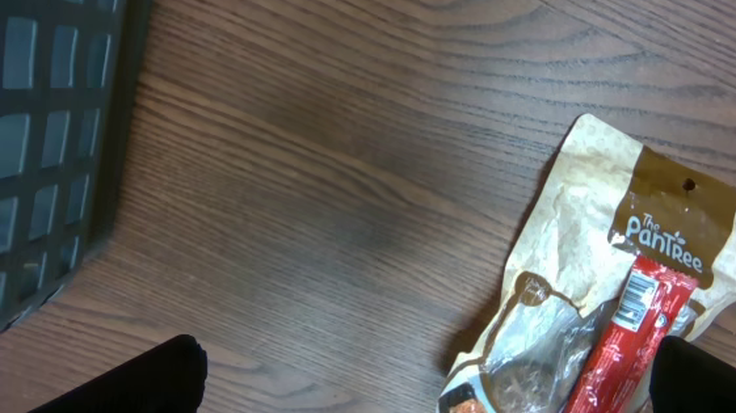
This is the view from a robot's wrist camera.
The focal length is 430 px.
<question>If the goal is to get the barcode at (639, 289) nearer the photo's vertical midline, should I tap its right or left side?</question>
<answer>Right.</answer>
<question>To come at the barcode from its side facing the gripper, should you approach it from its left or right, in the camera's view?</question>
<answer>Left.</answer>
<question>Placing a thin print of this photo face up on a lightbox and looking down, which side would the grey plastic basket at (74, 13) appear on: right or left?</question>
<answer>Left.</answer>
